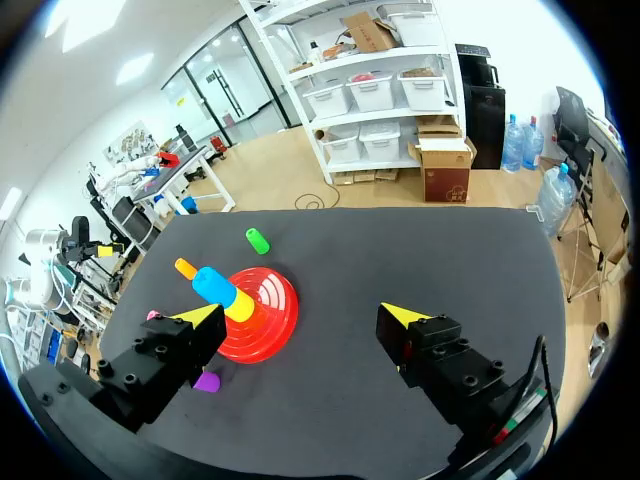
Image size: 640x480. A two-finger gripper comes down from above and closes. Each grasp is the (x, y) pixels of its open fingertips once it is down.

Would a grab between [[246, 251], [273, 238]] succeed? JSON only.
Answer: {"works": true}

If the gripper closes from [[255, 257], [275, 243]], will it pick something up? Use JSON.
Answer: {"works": false, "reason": "misses"}

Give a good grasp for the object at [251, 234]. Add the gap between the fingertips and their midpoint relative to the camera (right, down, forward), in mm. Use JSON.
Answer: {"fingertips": [[250, 250], [268, 235]], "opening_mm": 47, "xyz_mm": [-97, 19, 415]}

